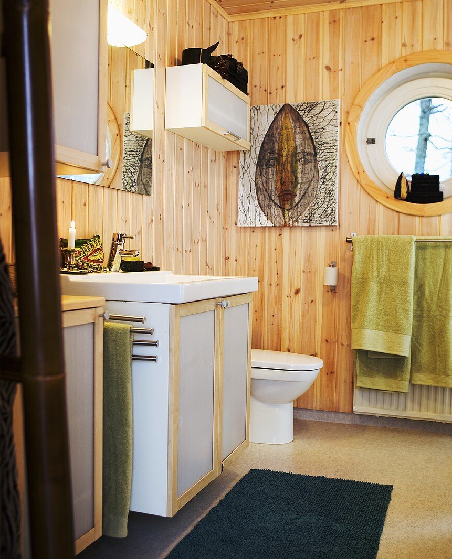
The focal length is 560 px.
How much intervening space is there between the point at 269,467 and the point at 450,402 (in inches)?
46.2

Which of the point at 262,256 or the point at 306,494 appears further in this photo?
the point at 262,256

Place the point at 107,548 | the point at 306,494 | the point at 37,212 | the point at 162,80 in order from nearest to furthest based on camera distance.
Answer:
the point at 37,212
the point at 107,548
the point at 306,494
the point at 162,80

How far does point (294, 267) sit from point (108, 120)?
159 cm

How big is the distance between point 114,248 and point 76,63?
0.86 m

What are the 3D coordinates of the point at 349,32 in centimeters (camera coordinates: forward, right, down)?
(323, 72, -144)

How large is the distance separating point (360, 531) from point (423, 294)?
4.84ft

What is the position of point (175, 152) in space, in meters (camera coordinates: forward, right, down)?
(2.83, -0.26, -0.65)

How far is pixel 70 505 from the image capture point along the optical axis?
2.30 feet

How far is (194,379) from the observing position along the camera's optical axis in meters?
1.86

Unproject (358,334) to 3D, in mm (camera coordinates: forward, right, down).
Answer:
(3061, 729, 305)

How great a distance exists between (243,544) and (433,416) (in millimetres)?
1675

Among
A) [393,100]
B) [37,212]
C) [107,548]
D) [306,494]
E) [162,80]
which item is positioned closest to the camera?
[37,212]

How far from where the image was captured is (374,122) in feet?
10.7

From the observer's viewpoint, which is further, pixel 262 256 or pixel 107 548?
pixel 262 256

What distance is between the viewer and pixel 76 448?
4.87ft

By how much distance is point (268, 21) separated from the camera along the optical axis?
3.38 m

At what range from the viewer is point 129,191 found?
2429 millimetres

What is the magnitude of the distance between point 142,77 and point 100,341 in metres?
1.40

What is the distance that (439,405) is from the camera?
3076mm

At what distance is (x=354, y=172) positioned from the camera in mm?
3245

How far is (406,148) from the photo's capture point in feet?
10.6

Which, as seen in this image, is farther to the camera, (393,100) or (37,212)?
(393,100)
